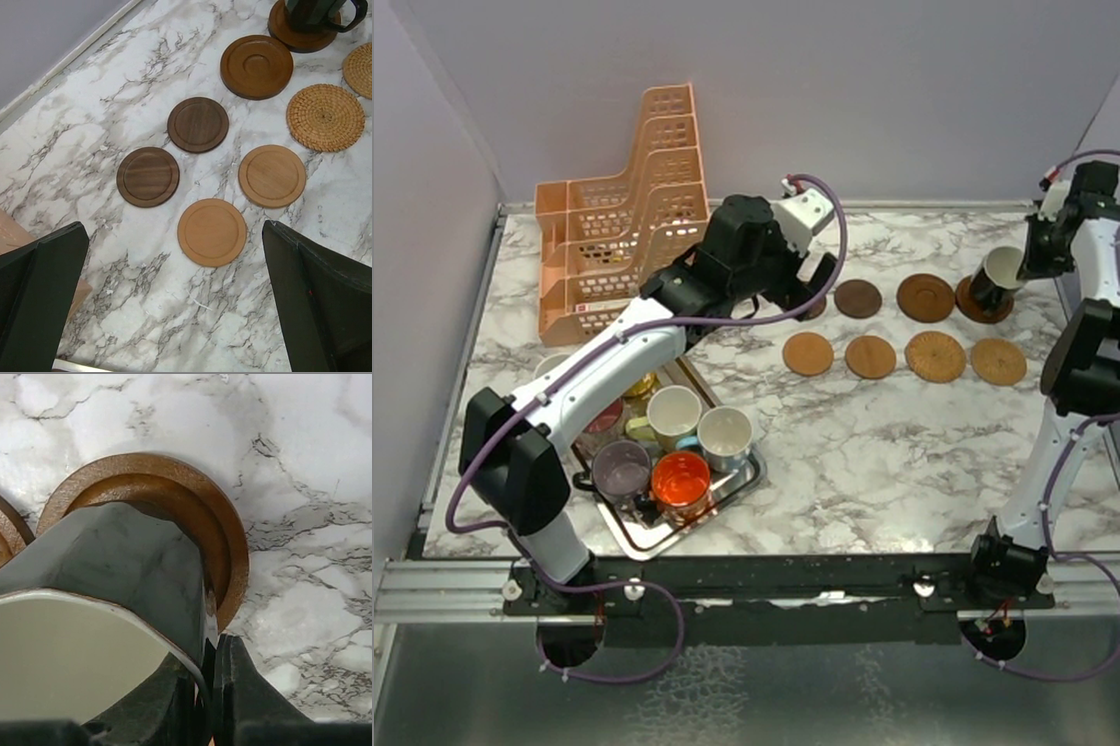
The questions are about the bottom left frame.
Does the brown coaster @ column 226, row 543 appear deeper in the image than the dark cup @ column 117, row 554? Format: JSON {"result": true}
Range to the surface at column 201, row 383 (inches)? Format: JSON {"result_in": 8.3}
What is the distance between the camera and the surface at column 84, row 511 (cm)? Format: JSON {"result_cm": 17.5}
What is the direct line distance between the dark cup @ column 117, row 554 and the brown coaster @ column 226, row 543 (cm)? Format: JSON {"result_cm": 9.0}
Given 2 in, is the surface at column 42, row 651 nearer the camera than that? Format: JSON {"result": false}
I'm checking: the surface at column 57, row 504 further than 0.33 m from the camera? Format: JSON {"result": false}
